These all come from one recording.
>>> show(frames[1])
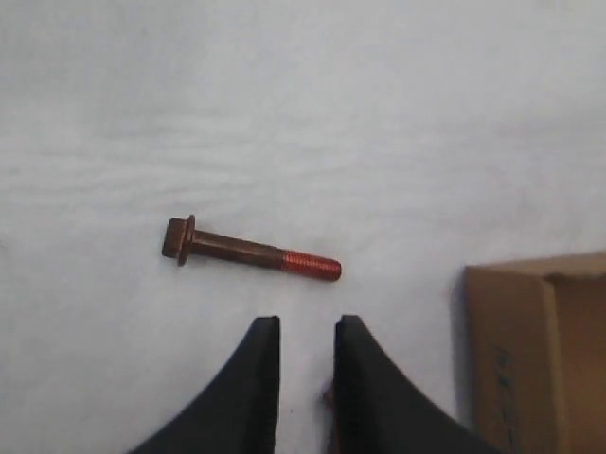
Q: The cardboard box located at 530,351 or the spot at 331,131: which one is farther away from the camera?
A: the spot at 331,131
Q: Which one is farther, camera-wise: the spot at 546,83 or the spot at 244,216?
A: the spot at 546,83
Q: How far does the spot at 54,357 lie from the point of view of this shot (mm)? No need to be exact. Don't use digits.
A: one hundred seventy-nine millimetres
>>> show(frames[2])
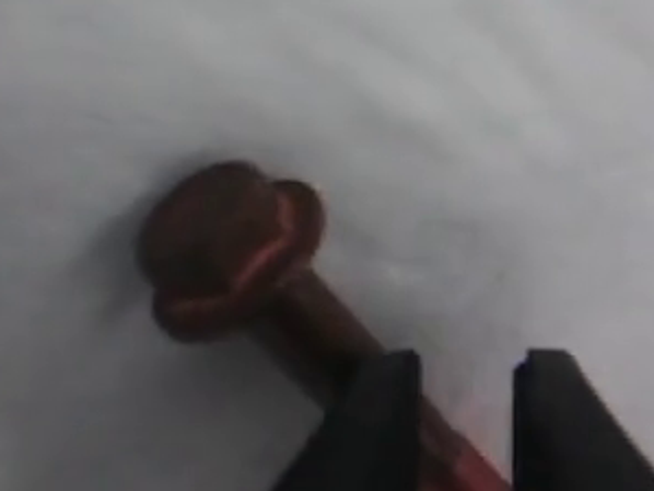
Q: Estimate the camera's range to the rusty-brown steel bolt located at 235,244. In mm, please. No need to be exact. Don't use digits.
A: one hundred nine millimetres
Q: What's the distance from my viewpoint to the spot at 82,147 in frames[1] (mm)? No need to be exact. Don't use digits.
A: one hundred eighty-seven millimetres
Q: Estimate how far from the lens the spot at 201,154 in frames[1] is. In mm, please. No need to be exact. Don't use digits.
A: one hundred ninety-nine millimetres
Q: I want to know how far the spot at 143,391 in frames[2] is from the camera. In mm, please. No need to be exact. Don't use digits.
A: one hundred thirty millimetres
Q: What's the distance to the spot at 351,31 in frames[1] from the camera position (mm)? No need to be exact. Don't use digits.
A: two hundred twenty-one millimetres
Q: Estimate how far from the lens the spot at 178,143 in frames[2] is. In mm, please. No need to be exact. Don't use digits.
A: one hundred eighteen millimetres
